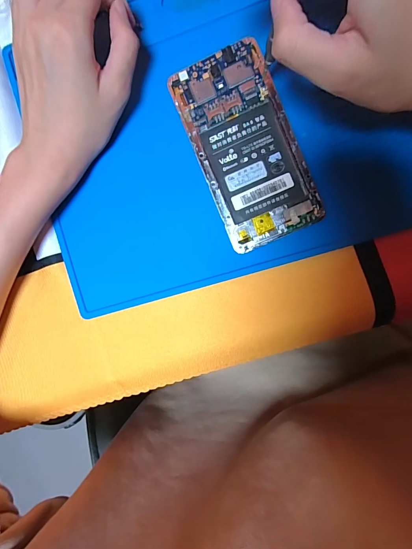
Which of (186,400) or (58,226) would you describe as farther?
(186,400)

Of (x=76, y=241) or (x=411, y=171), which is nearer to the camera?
(x=411, y=171)

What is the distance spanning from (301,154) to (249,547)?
10.52 inches

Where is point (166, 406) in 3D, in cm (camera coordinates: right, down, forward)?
(-4.5, 15.0, 35.5)

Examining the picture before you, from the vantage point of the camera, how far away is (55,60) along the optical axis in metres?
0.190

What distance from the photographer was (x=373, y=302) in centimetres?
23.1

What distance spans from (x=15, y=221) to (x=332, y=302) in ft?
0.781

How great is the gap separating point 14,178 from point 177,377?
0.195 meters

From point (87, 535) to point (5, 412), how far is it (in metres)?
0.125

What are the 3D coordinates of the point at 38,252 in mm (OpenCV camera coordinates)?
(-141, -18, 262)

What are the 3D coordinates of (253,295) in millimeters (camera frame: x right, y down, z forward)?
(36, 17, 241)

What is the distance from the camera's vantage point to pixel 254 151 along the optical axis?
0.753ft

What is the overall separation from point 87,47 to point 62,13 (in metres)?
0.019

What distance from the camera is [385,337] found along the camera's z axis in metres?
0.362

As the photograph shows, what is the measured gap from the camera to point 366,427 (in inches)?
10.05

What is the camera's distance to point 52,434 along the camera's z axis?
107.3cm

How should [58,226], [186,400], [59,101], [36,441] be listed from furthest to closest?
[36,441] > [186,400] > [58,226] > [59,101]

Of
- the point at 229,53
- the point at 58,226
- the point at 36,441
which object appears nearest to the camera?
the point at 229,53

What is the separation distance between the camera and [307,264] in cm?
23.6

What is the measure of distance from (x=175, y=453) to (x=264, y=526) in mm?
113

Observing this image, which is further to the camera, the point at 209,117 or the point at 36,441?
the point at 36,441

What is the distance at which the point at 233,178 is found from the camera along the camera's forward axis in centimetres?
23.2

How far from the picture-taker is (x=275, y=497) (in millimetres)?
231
